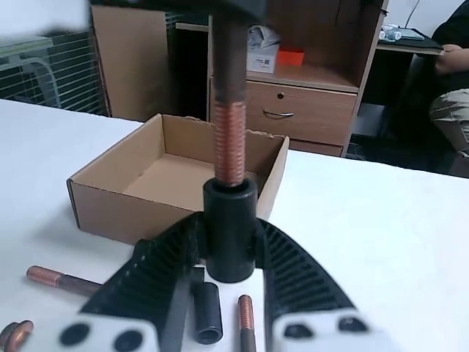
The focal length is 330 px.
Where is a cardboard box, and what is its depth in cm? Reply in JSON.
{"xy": [261, 59], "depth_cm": 114.1}
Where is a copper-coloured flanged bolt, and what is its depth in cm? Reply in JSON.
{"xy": [15, 333], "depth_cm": 18.5}
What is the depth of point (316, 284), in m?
0.09
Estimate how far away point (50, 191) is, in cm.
32.9
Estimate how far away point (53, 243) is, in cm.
26.8
